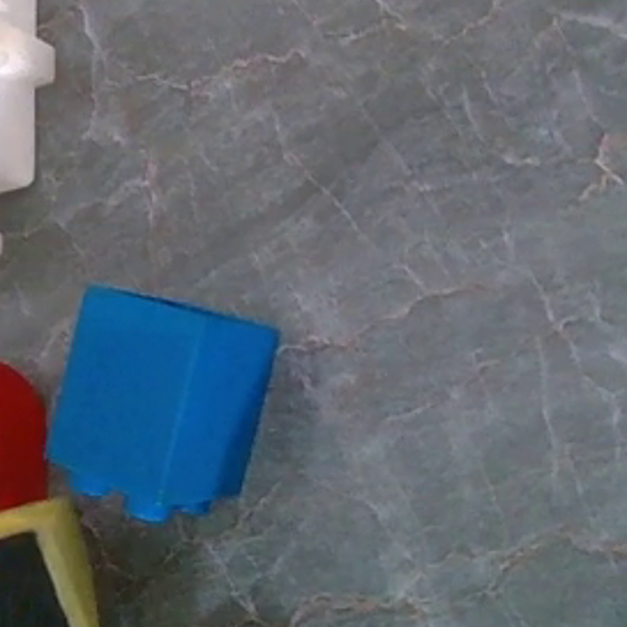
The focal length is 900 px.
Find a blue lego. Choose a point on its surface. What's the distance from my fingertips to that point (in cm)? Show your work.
Where the fingertips would meet: at (243, 591), depth ~ 9.3 cm
Blue lego: at (167, 381), depth ~ 17.8 cm
Ahead = object depth - fingertip depth = 17.8 - 9.3 = 8.5 cm
Right of the fingertips ~ -1.5 cm
Down from the fingertips ~ -1.0 cm
Straight-line distance = sqrt(ahead**2 + right**2 + down**2) = sqrt(8.5**2 + (-1.5)**2 + (-1.0)**2) = 8.7 cm
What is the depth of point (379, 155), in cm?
19.8
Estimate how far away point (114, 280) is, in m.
0.230
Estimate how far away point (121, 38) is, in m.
0.242
